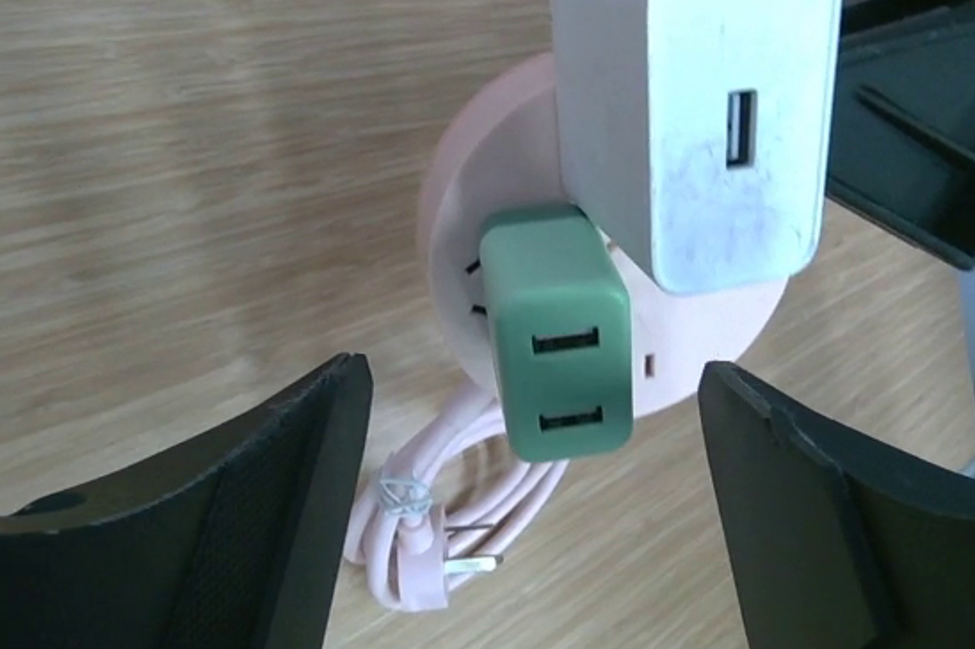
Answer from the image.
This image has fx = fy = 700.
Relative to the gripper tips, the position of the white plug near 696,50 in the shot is higher.
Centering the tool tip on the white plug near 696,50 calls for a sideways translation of 1.0 inches to the right.
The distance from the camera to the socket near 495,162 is 6.1 inches.
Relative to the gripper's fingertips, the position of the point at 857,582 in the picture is lower.
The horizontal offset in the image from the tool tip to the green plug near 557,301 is 0.2 inches to the right.
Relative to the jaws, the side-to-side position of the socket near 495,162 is 0.3 inches to the left.
